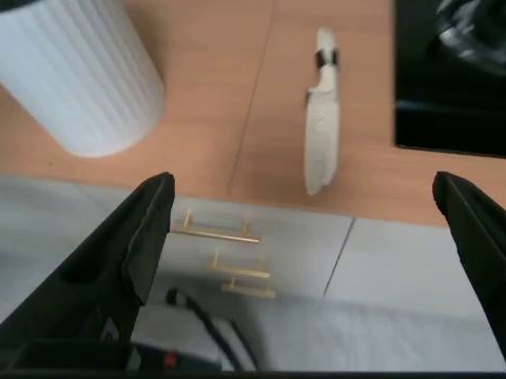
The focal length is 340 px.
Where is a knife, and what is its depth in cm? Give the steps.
Position in the image: (322, 116)
Edges: (305, 111), (340, 112)
Span in the image = √((340 − 305)² + (112 − 111)²) = 35 px
True span ≈ 4.4 cm
Depth = focal length × true span ÷ span in the image = 340 × 4.4 ÷ 35 = 42.7 cm
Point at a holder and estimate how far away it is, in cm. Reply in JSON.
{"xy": [61, 73], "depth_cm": 32.5}
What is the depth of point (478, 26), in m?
0.491
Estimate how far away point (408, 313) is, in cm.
105.9
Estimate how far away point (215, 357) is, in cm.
105.4
